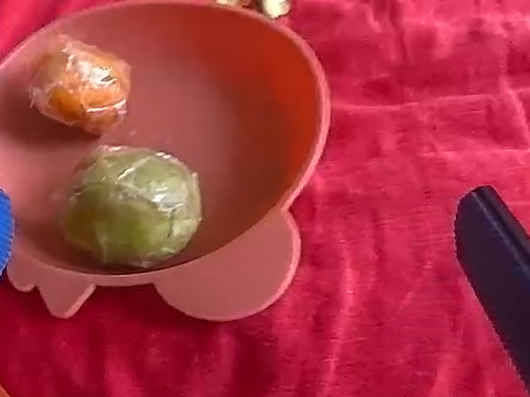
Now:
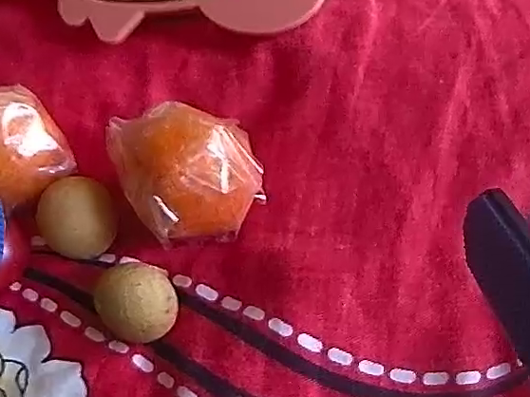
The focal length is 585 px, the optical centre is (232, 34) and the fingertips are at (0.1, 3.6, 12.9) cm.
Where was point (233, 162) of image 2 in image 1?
out of view
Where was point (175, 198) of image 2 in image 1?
out of view
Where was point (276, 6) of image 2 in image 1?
[238, 288]
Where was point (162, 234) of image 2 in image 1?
out of view
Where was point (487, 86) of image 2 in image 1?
[472, 376]
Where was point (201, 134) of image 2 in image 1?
out of view
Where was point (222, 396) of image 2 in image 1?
out of view
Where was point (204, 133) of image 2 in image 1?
out of view
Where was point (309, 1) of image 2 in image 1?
[274, 283]
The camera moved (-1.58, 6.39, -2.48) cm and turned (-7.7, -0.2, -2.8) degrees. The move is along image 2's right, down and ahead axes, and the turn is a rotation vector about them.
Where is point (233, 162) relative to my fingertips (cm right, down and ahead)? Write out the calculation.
In image 1: out of view, so can't triangulate
Depth by eye: about 15.2 cm
Right of the camera = (x - centre x) * depth / focal length = (233 - 232) * 15.2 / 585 = 0.0 cm
Down from the camera = (y - centre y) * depth / focal length = (162 - 34) * 15.2 / 585 = 3.3 cm
Offset = (right, down, depth) - fingertips = (0.0, 3.3, 15.2) - (0.1, 3.6, 12.9) = (-0.1, -0.3, 2.3) cm
Between the fingers? no
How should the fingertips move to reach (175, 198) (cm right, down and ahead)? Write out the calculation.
In image 1: out of view, so can't triangulate
Depth by eye: about 14.6 cm
Right of the camera = (x - centre x) * depth / focal length = (175 - 232) * 14.6 / 585 = -1.4 cm
Down from the camera = (y - centre y) * depth / focal length = (198 - 34) * 14.6 / 585 = 4.1 cm
Offset = (right, down, depth) - fingertips = (-1.4, 4.1, 14.6) - (0.1, 3.6, 12.9) = (-1.5, 0.5, 1.7) cm
Between the fingers? maybe
